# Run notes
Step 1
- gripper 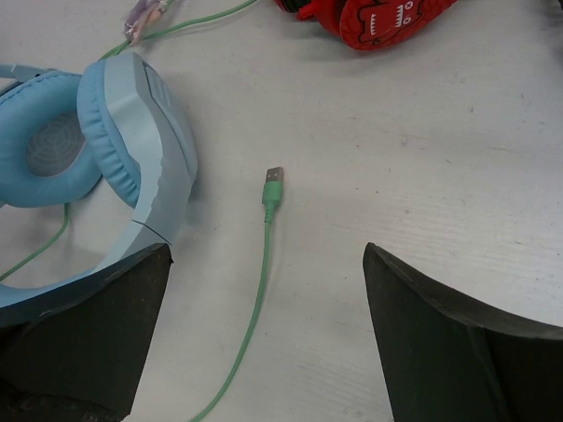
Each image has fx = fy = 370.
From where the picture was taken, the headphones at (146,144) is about 0.219 meters away.
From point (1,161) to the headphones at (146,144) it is 0.120 meters.
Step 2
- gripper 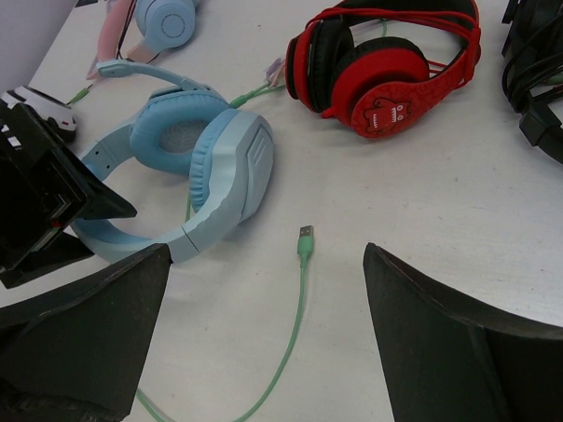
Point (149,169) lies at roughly 0.475 meters from the camera.
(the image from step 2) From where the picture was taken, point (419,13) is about 0.322 meters away.
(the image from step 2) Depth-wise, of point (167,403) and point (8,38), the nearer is point (167,403).
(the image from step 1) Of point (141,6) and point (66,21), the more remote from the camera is point (66,21).
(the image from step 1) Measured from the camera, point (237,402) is 0.251 meters away.
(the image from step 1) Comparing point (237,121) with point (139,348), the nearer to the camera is point (139,348).
